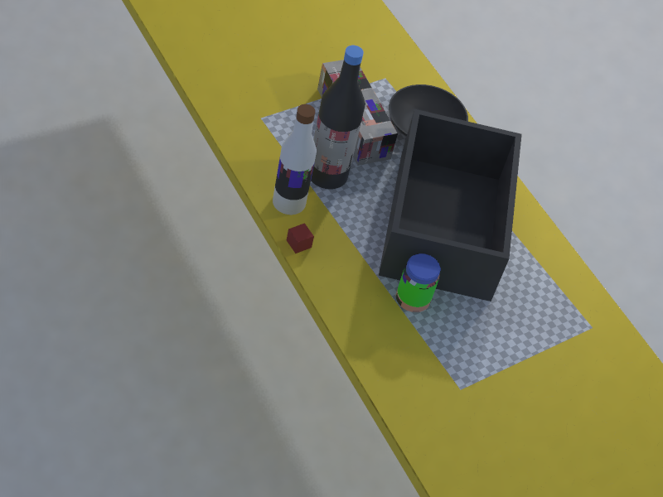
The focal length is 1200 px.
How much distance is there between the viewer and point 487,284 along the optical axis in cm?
205.1

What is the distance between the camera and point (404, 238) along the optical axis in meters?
1.997

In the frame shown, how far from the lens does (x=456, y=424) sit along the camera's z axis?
191.8 cm

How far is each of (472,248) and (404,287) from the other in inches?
5.16

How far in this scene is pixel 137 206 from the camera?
9.464 ft

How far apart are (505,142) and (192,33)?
2.197ft

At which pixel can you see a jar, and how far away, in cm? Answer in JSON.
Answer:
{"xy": [418, 282], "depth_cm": 198.0}

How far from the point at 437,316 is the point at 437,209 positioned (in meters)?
0.241

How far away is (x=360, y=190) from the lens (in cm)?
220.2

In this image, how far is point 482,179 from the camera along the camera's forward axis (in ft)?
7.419

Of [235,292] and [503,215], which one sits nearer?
[503,215]

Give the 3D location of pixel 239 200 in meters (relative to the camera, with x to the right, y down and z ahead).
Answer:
(-0.224, -0.116, 2.944)

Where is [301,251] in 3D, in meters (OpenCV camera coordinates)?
(-0.052, 0.005, 2.090)

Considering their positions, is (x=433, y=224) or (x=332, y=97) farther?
(x=433, y=224)

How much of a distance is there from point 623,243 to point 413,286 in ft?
4.005

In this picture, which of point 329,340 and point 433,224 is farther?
point 433,224

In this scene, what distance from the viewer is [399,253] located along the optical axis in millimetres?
2029

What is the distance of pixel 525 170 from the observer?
3157 mm
